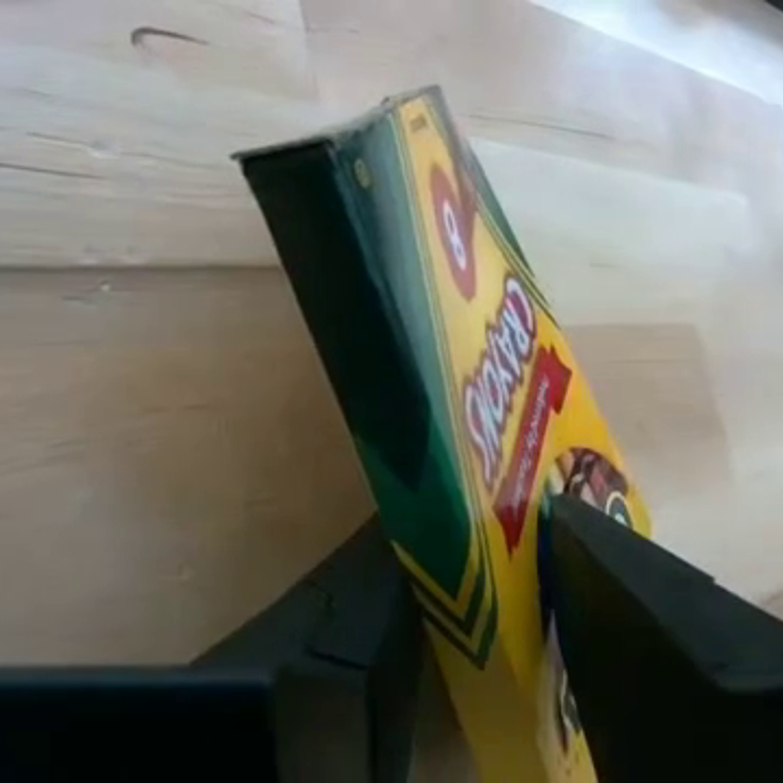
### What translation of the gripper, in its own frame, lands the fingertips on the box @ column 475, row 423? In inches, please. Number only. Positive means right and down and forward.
[-0.1, -0.9, -0.6]

